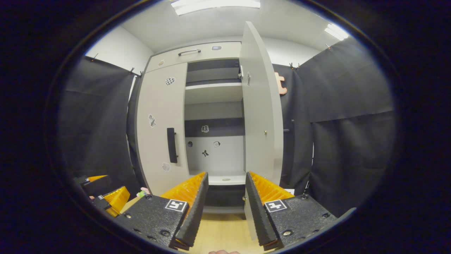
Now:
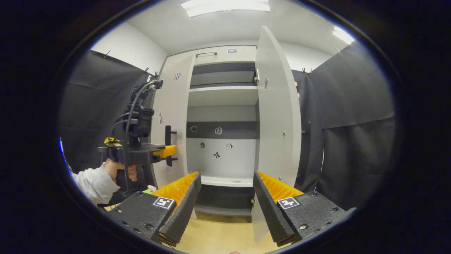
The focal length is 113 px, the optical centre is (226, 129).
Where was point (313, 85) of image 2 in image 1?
[301, 80]
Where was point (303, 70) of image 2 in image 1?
[290, 65]
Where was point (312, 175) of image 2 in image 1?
[302, 169]
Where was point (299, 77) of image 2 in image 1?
[287, 72]
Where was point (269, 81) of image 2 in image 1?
[251, 78]
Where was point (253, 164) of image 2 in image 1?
[241, 161]
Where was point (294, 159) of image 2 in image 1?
[277, 158]
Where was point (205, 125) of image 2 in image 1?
[191, 123]
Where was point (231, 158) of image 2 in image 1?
[219, 156]
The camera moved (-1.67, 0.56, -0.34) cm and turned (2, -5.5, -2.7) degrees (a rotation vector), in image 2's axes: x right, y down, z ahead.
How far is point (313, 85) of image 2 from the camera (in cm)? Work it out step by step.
Match in image 1: (301, 80)
Lens distortion: too large to triangulate
Depth ≈ 85.6 cm
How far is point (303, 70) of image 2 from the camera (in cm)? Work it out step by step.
Match in image 1: (290, 65)
Lens distortion: too large to triangulate
Depth ≈ 89.3 cm
